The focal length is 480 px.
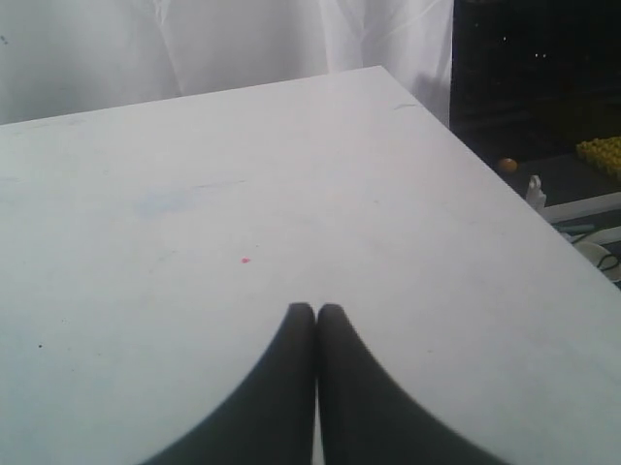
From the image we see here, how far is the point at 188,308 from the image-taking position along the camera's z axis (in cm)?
36.6

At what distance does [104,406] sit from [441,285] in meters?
0.245

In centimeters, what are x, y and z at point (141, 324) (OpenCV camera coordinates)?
(-12.4, 8.4, 35.7)

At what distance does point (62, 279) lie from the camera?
40.6 centimetres

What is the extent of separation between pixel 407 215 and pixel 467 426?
204 mm

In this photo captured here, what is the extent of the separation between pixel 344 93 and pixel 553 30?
1.687 m

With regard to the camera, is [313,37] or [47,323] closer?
[47,323]

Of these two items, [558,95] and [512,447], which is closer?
[512,447]

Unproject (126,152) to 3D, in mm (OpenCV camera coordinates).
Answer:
(-225, -73, 594)

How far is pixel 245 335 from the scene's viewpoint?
339 mm

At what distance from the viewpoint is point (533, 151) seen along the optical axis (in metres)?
1.856

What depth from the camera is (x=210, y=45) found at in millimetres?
753

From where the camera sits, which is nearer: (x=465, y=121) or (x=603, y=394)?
(x=603, y=394)

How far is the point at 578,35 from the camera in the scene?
6.545ft

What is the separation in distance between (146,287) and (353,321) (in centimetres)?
17.2

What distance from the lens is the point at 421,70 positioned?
2.675 ft

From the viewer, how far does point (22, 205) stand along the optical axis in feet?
1.667

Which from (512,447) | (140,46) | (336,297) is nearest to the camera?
(512,447)

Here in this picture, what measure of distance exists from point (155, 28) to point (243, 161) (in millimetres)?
324

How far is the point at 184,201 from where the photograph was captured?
19.38 inches

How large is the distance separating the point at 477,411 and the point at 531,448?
1.24 inches

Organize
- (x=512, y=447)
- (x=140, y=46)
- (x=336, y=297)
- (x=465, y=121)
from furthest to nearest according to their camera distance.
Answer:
(x=465, y=121) > (x=140, y=46) > (x=336, y=297) > (x=512, y=447)

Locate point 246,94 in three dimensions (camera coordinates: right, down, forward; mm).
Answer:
(-94, -176, 722)
